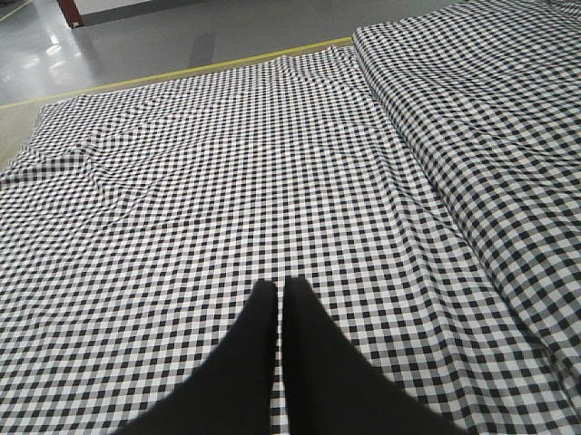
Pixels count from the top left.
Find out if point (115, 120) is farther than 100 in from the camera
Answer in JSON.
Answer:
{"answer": false}
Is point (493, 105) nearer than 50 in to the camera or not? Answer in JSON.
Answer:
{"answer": true}
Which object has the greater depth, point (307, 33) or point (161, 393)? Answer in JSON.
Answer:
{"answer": "point (307, 33)"}
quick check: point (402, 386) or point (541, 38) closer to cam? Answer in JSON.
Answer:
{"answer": "point (402, 386)"}
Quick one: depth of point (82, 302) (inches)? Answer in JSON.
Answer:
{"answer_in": 28.8}
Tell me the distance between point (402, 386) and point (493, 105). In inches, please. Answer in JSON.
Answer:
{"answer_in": 21.5}
